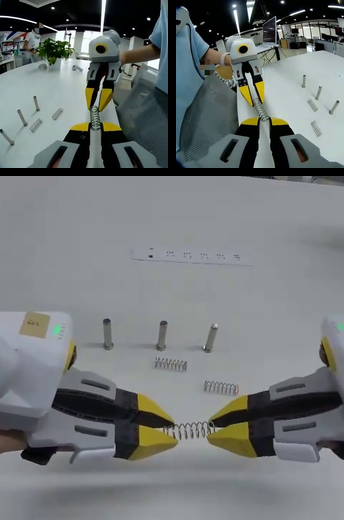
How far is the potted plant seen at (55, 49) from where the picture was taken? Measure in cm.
68 cm.
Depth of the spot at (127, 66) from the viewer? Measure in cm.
428 cm.
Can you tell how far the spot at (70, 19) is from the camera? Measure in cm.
373 cm.
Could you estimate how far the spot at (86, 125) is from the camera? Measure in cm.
9 cm.
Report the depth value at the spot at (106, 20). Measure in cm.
318 cm.
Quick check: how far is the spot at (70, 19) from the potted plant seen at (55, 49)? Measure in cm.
474 cm.
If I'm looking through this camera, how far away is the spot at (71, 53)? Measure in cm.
85 cm.
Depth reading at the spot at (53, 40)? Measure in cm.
72 cm.
